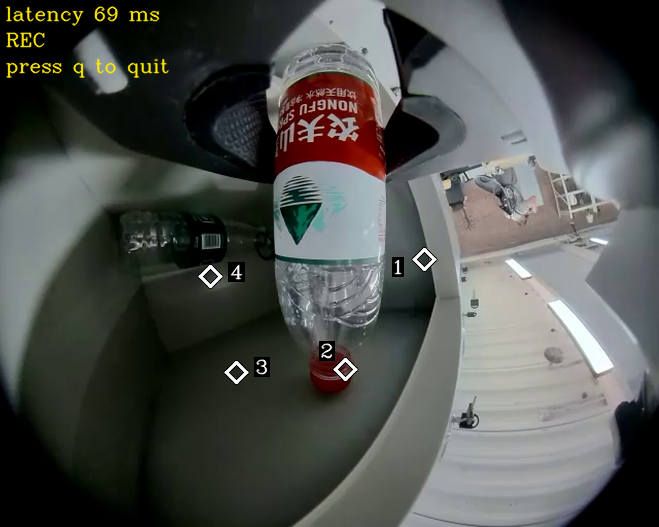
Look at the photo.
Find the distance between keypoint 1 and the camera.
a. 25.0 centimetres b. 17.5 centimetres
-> b.
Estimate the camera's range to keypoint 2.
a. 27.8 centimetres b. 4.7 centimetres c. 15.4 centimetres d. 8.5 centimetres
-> d.
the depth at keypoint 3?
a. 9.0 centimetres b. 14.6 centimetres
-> b.
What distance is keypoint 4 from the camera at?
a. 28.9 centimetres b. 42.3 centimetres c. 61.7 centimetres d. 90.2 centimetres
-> a.
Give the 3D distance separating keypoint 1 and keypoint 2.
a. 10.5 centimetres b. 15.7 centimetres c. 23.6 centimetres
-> b.
